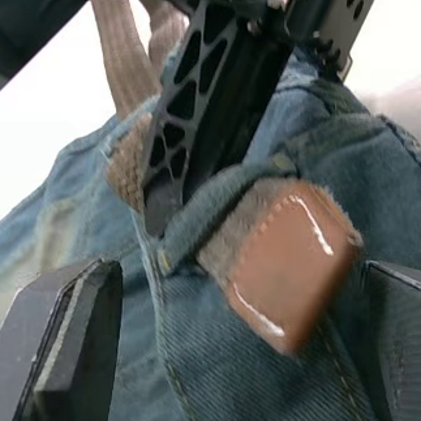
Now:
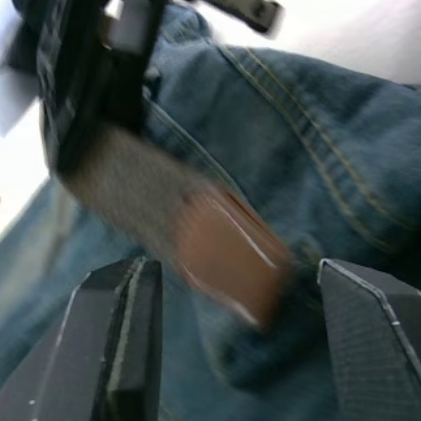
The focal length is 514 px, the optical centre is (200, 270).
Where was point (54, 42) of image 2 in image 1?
moved
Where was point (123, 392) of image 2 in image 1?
on the gripper
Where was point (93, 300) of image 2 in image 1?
on the gripper
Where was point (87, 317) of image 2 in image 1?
on the gripper
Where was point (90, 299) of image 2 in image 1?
on the gripper
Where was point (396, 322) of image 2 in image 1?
on the gripper
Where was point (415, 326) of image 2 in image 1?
on the gripper
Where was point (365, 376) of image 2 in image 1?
on the gripper
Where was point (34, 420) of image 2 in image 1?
on the gripper
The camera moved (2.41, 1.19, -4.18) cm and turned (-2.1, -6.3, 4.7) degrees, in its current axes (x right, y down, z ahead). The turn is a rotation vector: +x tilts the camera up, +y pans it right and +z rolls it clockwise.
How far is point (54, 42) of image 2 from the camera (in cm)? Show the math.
In image 1: it moved, so can't triangulate
Depth by eye ≈ 18.3 cm
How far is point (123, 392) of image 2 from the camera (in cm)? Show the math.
In image 1: it moves with the camera, so can't triangulate
Depth by eye ≈ 6.0 cm
